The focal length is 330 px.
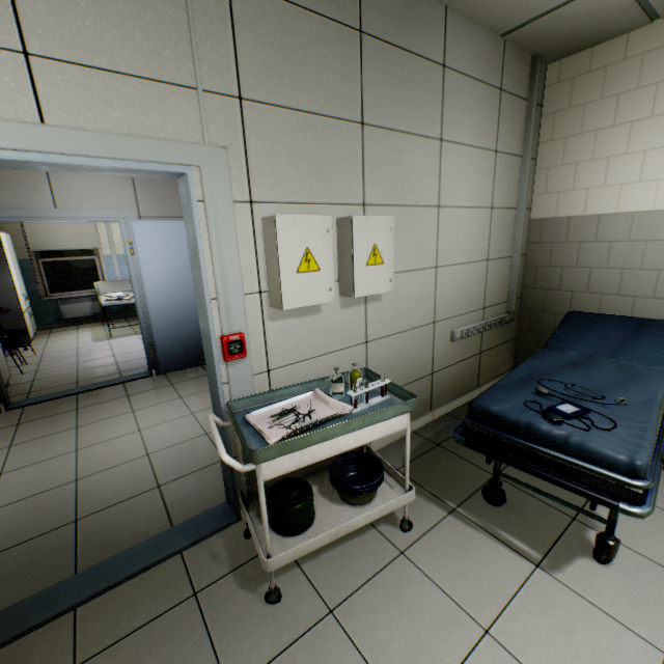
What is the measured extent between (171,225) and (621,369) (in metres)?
4.79

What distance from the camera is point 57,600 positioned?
1681mm

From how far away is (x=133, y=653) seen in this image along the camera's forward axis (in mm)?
1471

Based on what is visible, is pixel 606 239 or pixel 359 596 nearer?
pixel 359 596

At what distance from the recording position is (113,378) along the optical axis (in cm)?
463

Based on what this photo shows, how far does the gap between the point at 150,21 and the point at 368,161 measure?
4.28 feet

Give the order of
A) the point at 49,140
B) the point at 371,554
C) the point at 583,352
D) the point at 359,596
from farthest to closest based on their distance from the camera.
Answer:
the point at 583,352
the point at 371,554
the point at 359,596
the point at 49,140

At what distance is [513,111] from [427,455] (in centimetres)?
320

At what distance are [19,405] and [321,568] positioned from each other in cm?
415

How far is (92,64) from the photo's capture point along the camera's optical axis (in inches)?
51.9

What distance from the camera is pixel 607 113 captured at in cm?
298

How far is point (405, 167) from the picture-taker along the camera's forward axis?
2.41m

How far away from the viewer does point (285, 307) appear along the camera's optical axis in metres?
1.86

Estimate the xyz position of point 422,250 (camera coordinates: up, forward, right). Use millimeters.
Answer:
(662, 2699, 738)

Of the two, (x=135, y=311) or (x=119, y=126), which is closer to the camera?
(x=119, y=126)

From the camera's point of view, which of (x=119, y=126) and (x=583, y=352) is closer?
(x=119, y=126)

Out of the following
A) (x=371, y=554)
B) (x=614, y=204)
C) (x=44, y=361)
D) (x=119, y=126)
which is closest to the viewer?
(x=119, y=126)

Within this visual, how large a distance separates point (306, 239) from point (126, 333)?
6.71 m

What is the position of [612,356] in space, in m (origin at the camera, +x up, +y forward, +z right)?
(-0.17, 2.38, 2.01)

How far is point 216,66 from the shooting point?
1576 millimetres

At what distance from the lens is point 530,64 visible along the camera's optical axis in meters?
3.10

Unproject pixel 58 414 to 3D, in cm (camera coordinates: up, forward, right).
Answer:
(-91, 366, -302)

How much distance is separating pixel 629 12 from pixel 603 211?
1454mm
